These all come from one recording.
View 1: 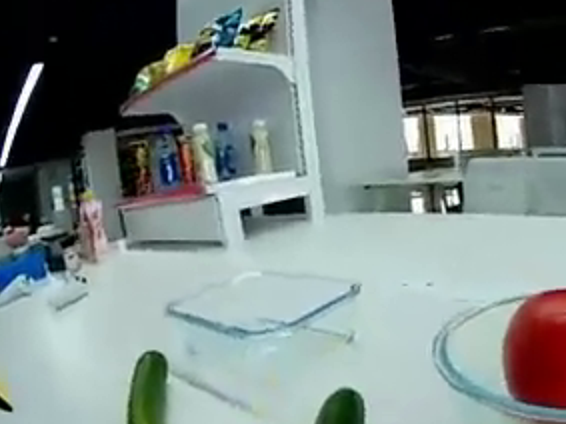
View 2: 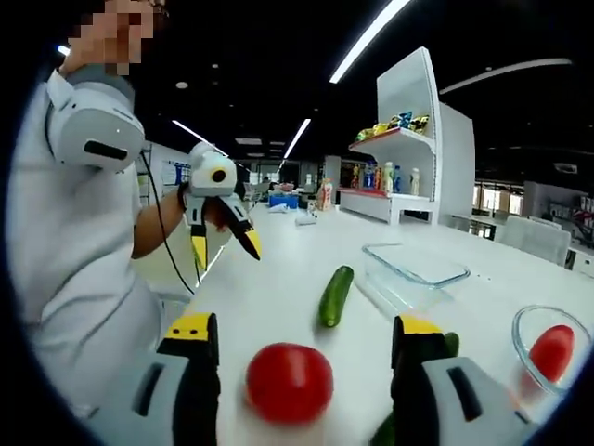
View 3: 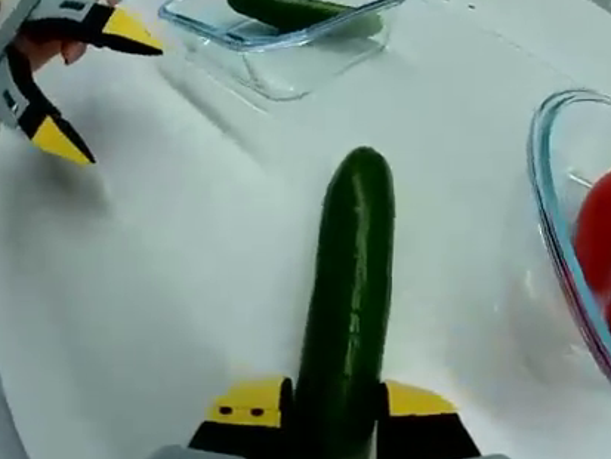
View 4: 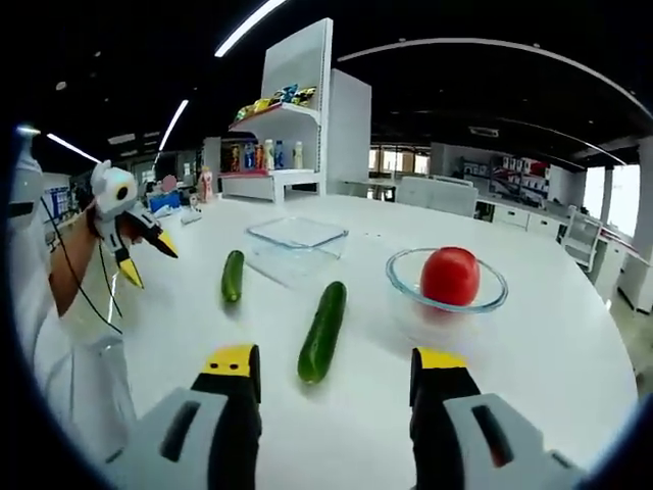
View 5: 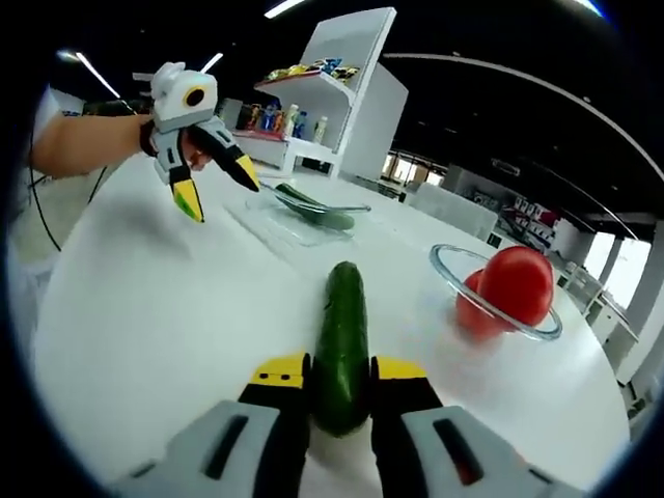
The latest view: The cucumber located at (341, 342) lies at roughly 0.4 ft from the camera.
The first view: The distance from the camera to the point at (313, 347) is 1.4 ft.
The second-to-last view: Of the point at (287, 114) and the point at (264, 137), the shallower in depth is the point at (287, 114).
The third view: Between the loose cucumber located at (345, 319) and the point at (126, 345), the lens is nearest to the loose cucumber located at (345, 319).
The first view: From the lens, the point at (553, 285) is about 1.5 ft away.
